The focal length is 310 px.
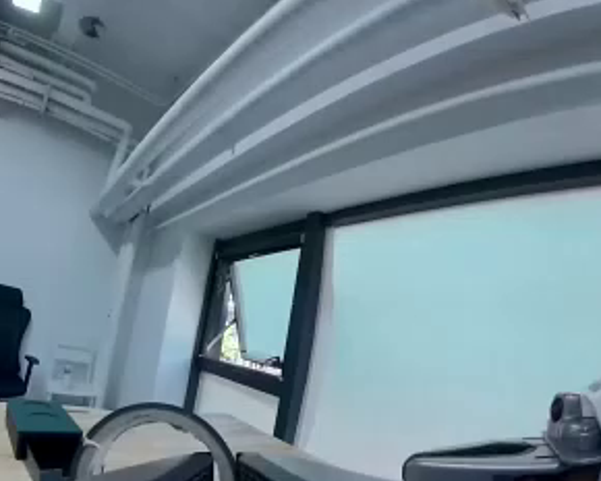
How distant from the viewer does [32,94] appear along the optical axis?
2014mm

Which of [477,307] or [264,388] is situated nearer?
[477,307]

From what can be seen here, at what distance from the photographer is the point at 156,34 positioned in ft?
7.152

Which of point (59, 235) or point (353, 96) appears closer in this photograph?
point (353, 96)

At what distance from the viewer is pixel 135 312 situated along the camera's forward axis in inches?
96.28

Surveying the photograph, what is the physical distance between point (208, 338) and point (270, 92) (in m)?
1.640

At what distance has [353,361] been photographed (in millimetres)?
1366

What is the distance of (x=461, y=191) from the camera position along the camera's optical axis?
1.269 meters

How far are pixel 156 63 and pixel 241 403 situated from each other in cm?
280.9

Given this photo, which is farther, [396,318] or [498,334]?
[396,318]

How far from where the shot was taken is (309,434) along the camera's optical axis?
1.335 metres

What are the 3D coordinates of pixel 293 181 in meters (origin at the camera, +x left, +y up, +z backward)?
(0.030, 0.277, -1.495)

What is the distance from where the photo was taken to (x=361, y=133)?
1313mm

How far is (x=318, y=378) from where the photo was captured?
143.4cm

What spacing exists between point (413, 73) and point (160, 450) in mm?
1469

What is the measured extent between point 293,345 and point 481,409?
2.830 feet

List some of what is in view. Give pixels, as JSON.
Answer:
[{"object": "thin pale-grey ring", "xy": [152, 409]}]

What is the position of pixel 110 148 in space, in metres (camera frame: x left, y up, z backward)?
(1.873, 1.024, -2.838)
